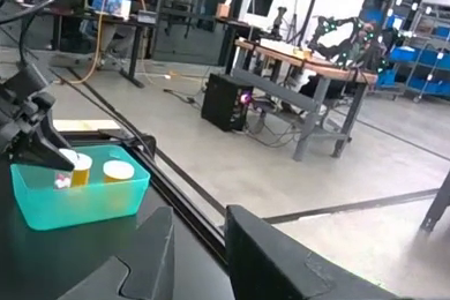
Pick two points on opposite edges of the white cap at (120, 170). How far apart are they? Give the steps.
Actual size ≈ 4.5 cm
Edges: (104, 170), (134, 170)
Apparent size = 134 - 104 = 30 px
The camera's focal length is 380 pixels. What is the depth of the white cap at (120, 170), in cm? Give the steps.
Depth = focal length * actual size / apparent size = 380 * 4.5 / 30 = 57.0 cm
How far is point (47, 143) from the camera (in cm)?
47.2
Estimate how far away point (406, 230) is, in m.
2.469
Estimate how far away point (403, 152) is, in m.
4.032
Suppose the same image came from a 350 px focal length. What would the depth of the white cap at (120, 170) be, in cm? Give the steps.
Depth = focal length * actual size / apparent size = 350 * 4.5 / 30 = 52.5 cm
